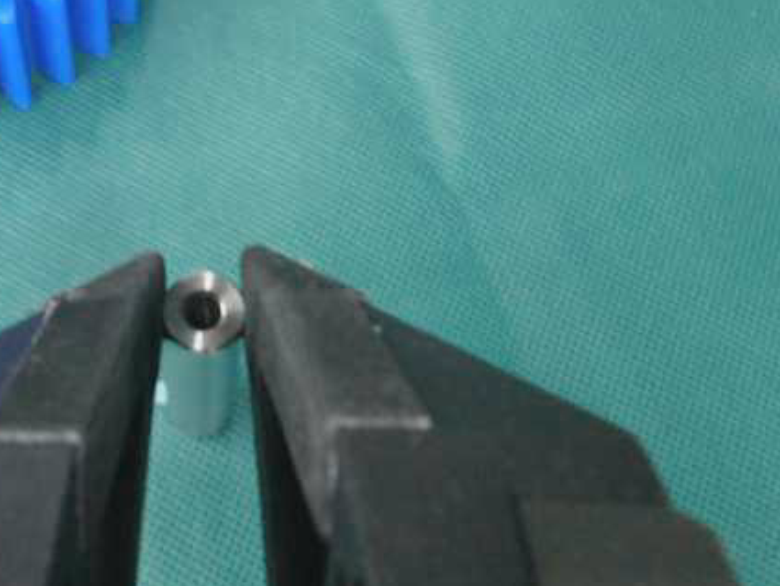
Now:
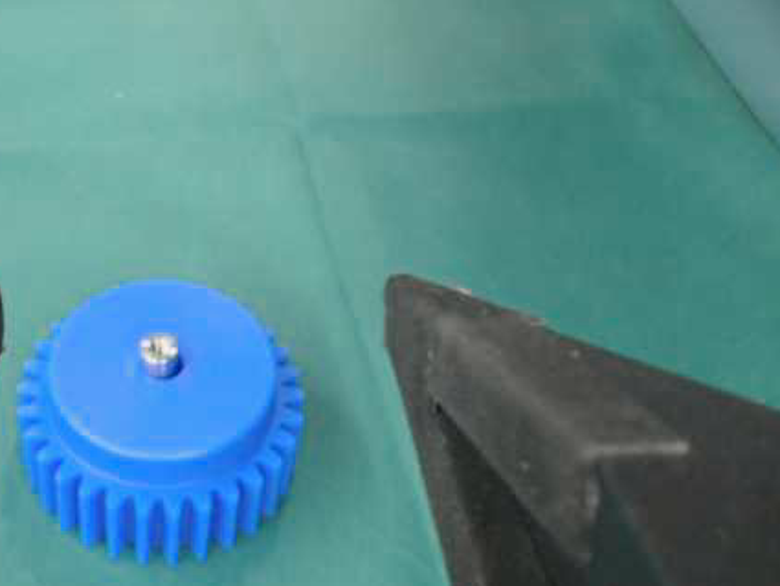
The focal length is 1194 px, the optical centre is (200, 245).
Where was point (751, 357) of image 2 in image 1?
out of view
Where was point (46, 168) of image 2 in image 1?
out of view
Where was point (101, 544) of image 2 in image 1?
out of view
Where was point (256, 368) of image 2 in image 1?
out of view
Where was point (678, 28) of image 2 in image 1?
out of view
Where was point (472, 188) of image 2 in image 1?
out of view
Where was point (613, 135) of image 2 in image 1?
out of view
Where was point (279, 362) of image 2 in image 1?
out of view
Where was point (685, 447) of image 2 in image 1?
on the gripper
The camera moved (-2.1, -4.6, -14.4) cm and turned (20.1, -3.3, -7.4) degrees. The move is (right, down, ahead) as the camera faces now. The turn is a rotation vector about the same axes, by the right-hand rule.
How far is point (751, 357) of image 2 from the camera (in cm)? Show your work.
Match in image 1: out of view, so can't triangulate
Depth by eye ≈ 41.5 cm
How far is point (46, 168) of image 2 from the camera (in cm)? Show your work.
Match in image 1: out of view, so can't triangulate
Depth by eye ≈ 46.7 cm
